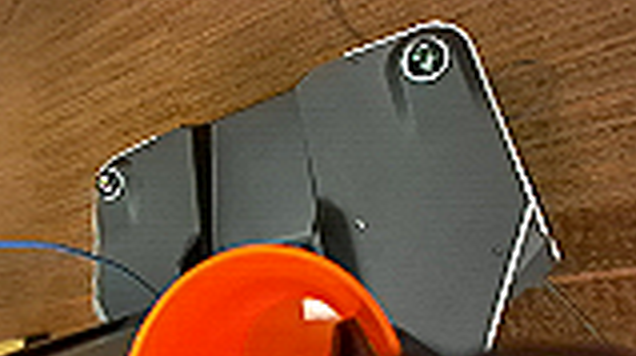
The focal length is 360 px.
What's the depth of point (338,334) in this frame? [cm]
About 11.7 centimetres
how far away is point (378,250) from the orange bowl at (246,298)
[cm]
About 28.8 centimetres
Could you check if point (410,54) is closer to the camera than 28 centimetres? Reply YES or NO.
NO
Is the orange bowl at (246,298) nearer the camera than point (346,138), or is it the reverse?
The orange bowl at (246,298)
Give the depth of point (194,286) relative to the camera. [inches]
About 5.3 inches
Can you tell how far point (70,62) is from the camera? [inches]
About 38.5 inches
